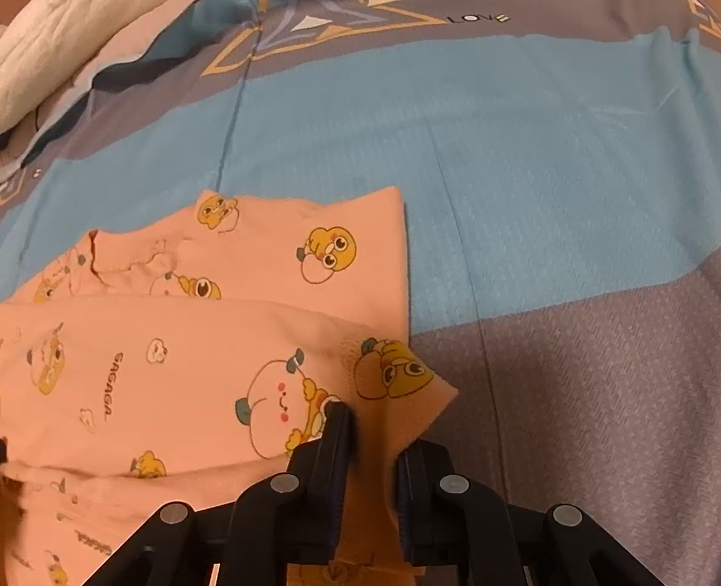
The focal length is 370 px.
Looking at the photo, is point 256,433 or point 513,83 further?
point 513,83

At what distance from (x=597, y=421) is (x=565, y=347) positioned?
32mm

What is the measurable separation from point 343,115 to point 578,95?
16.2cm

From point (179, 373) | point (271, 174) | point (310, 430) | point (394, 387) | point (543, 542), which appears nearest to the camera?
point (543, 542)

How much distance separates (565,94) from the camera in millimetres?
197

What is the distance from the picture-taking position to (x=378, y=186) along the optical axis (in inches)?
7.17

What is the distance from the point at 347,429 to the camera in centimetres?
9.7

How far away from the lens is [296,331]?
14.4cm

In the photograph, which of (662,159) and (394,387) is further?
(662,159)

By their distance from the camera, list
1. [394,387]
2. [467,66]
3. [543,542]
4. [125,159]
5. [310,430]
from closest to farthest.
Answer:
[543,542]
[394,387]
[310,430]
[467,66]
[125,159]

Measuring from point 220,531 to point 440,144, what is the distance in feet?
0.648

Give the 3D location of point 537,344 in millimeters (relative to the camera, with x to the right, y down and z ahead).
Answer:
(68, 19, 130)

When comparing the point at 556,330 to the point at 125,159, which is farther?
the point at 125,159

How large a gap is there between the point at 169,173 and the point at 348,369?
0.206m

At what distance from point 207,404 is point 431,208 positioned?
0.133 meters

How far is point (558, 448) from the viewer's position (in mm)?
110

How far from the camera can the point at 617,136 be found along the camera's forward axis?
0.172 m

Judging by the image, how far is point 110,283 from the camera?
194mm

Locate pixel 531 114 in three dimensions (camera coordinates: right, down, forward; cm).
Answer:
(10.3, -11.2, 19.1)

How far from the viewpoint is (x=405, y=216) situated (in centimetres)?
17.0

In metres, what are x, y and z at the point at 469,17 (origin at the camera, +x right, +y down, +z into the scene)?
(0.100, -0.273, 0.276)

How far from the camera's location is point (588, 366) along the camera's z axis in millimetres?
121

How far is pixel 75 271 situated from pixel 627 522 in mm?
341
